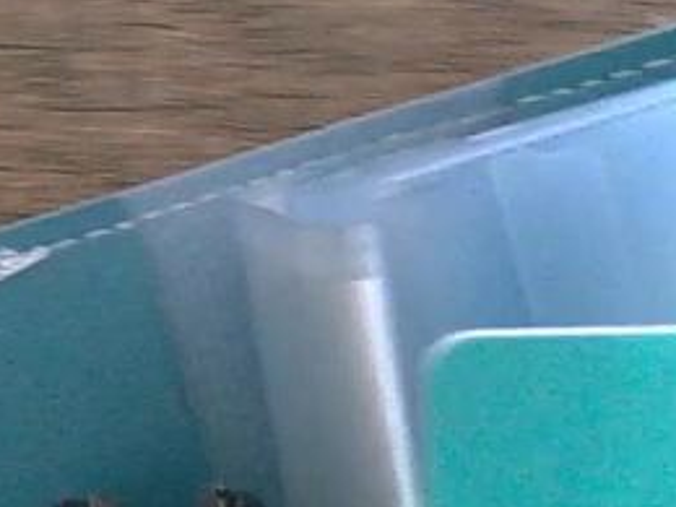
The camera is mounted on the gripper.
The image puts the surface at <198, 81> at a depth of 10.5 cm.
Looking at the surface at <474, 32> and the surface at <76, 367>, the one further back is the surface at <474, 32>.
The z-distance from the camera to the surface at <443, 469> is 10.6 cm.
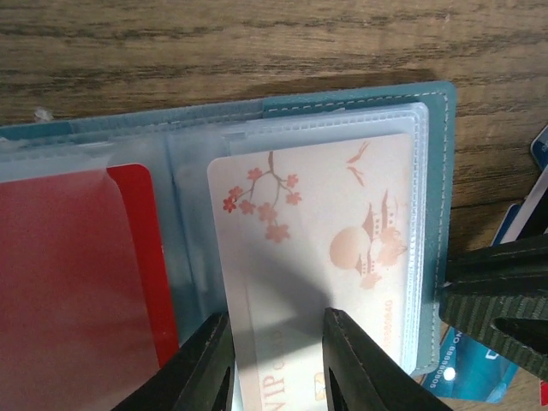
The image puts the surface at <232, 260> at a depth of 8.9 cm.
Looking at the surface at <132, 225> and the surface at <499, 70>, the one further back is the surface at <499, 70>.
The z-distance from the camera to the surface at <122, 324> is 7.9 cm.
